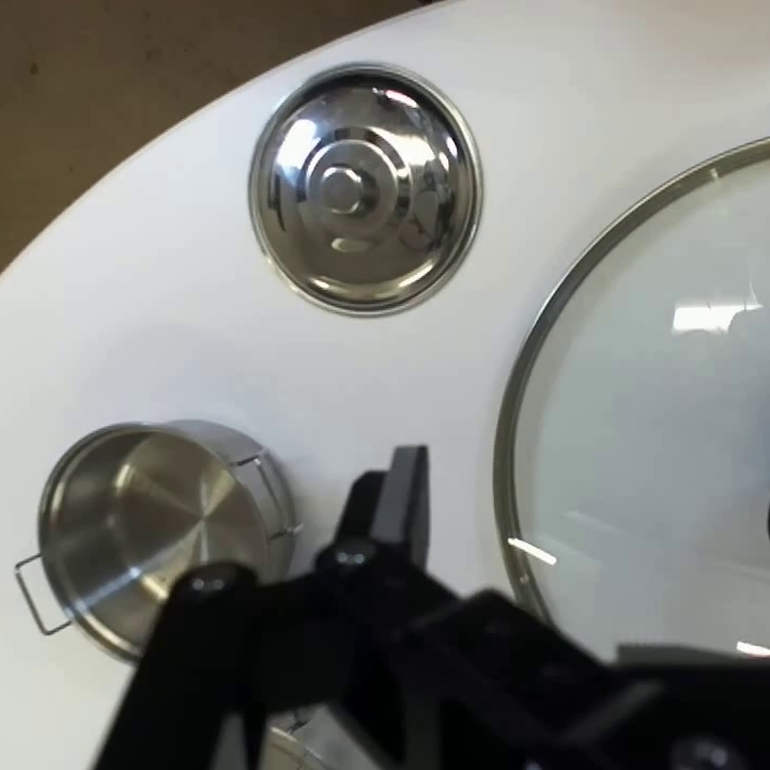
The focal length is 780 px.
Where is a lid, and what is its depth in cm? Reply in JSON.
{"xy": [366, 164], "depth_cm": 29.5}
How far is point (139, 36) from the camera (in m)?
1.108
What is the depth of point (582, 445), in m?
0.298
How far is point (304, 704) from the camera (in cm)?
11.5
